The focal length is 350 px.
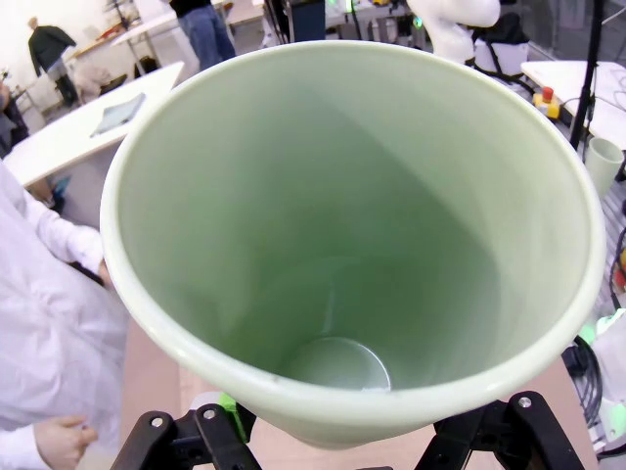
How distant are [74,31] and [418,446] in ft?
15.631

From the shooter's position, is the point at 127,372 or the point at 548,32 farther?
the point at 548,32

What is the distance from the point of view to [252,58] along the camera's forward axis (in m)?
0.106

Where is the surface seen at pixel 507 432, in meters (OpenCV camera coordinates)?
(0.057, 0.054, 0.087)

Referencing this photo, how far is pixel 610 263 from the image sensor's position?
1.887 feet

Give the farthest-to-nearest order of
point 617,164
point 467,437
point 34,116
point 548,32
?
point 34,116 → point 548,32 → point 617,164 → point 467,437

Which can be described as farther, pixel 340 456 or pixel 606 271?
pixel 606 271

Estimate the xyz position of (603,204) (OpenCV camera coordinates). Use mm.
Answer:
(706, -123, 670)

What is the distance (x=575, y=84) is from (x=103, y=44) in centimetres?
395.2

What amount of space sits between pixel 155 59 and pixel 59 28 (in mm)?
1299

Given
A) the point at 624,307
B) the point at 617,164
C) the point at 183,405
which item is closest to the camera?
the point at 183,405

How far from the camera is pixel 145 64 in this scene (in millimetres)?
3015

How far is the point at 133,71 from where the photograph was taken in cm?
306.2

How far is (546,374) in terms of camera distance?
13.87 inches

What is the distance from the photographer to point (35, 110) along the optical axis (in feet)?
10.961

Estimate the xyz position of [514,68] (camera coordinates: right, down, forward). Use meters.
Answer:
(1.343, -1.274, 1.934)

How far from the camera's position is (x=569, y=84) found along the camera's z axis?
0.888 meters

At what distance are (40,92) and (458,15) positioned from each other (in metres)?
4.877

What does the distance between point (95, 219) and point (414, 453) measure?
98.80 inches

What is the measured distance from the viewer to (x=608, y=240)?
610 millimetres

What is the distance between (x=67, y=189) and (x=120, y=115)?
190.8cm

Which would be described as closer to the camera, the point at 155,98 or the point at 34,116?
the point at 155,98

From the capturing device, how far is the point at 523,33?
1897 millimetres
